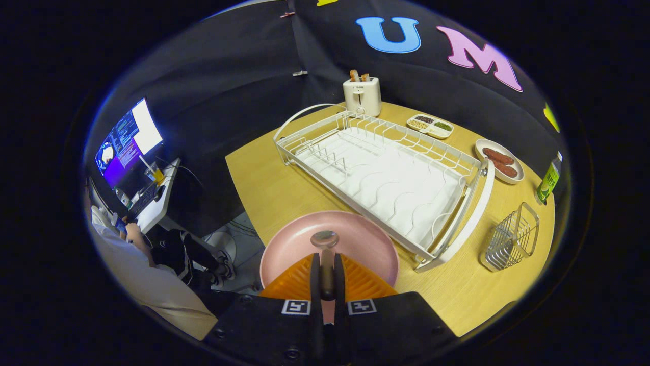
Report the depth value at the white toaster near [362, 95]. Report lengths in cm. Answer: 47.2cm
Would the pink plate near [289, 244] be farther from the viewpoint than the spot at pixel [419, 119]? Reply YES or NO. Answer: NO
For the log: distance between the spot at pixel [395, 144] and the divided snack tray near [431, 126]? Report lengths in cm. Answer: 20.8cm
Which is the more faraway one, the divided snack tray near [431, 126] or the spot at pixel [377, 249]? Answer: the divided snack tray near [431, 126]
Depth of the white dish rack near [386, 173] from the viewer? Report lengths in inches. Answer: 12.6in
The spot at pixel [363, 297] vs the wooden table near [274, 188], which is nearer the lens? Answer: the spot at pixel [363, 297]
